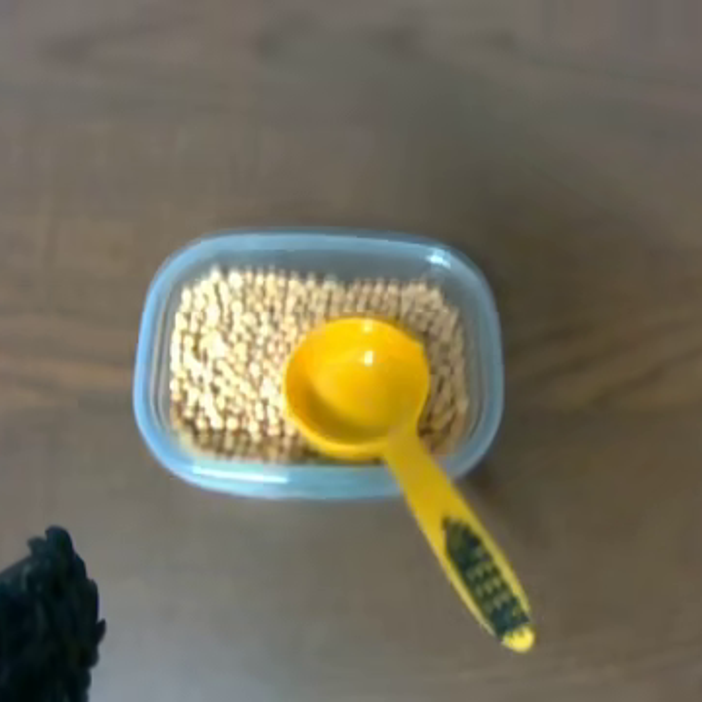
Please say distance from gripper finger tip until the yellow scoop at (398, 449). (in inches)
Around 6.7 in, I'd say.

